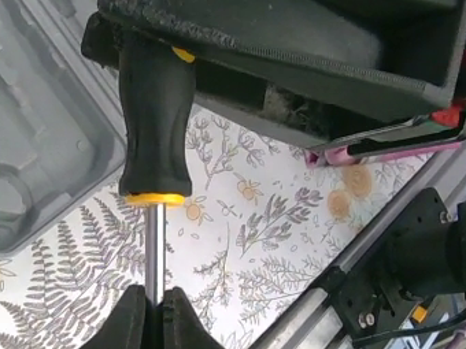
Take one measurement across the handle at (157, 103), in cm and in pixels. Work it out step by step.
True size ~ 3.8 cm
Endpoints: (157, 41), (157, 203)
Size in pixels = 203 - 41 = 162 px
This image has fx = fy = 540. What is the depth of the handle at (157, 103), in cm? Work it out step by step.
Distance from the camera = focal length * true size / size in pixels = 540 * 3.8 / 162 = 12.7 cm
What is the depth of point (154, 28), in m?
0.118
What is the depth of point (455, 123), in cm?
13.0
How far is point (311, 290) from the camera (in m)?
0.446
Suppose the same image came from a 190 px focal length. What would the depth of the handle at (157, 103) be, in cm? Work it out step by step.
Distance from the camera = focal length * true size / size in pixels = 190 * 3.8 / 162 = 4.5 cm
